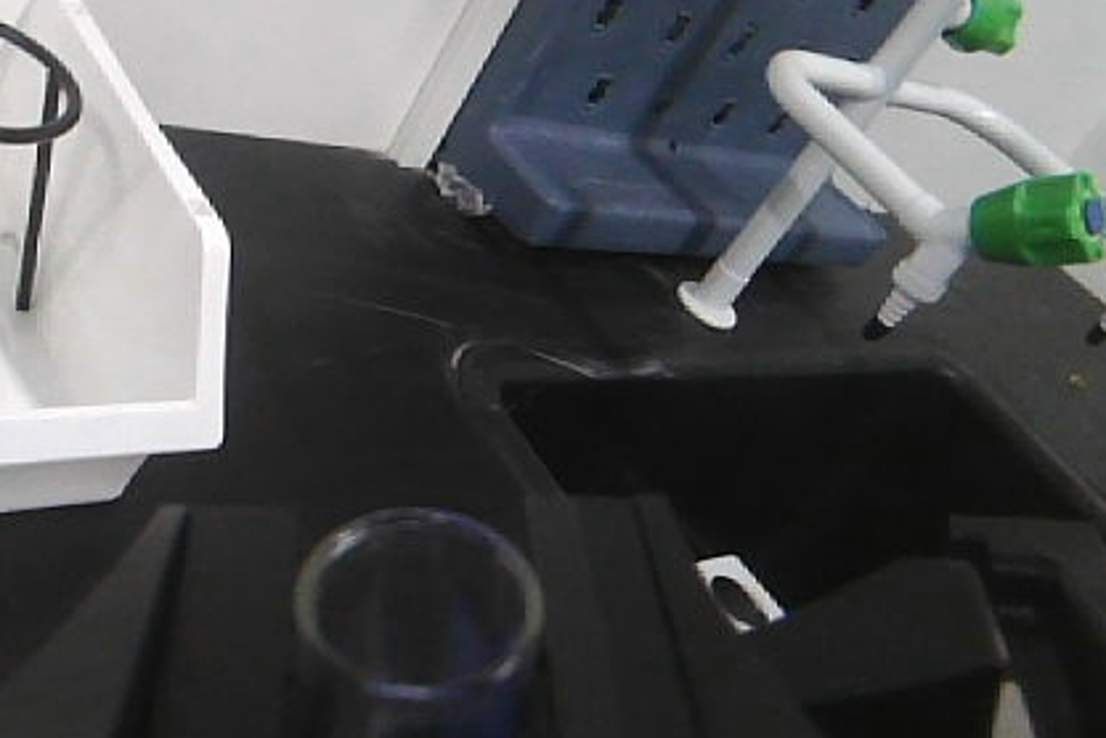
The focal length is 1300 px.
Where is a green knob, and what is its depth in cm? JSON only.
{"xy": [1038, 221], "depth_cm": 59.2}
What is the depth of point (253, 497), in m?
0.544
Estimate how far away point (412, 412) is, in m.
0.645
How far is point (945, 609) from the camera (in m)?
0.232
